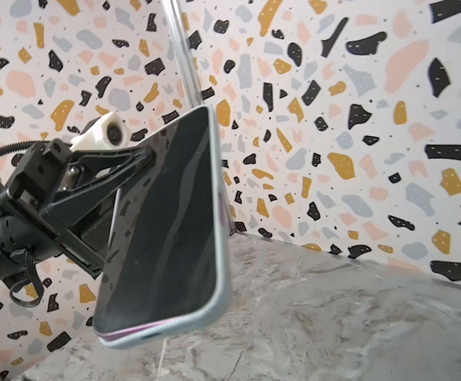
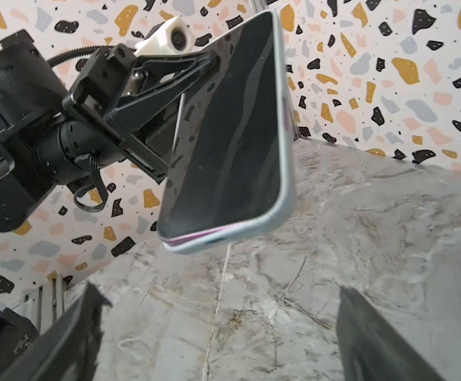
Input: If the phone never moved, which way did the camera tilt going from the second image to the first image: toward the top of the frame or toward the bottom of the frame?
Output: Toward the top of the frame.
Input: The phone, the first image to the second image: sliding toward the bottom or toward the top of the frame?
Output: Toward the top.
